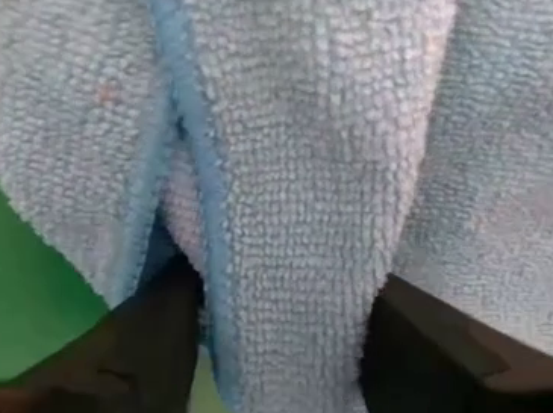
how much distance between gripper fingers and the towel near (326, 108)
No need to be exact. approx 0.05 m
